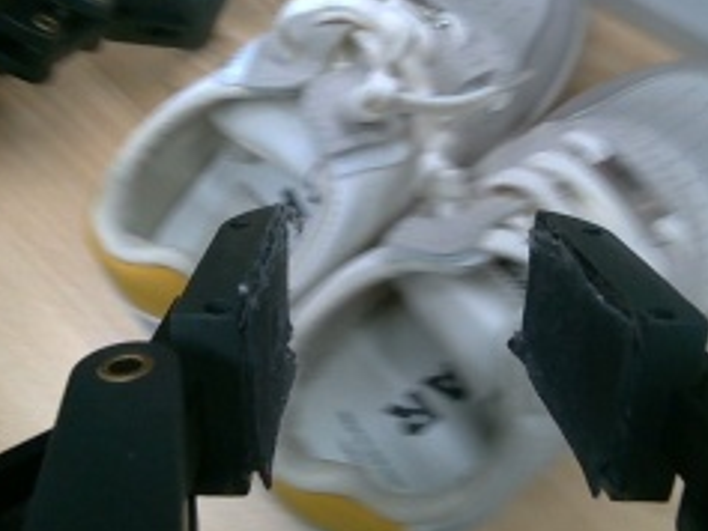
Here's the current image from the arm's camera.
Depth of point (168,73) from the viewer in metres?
0.230 meters
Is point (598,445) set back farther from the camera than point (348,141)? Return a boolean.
false
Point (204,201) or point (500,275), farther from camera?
point (204,201)
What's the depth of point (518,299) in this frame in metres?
0.123 meters
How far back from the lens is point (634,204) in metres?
0.142 meters
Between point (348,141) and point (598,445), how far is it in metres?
0.086 meters
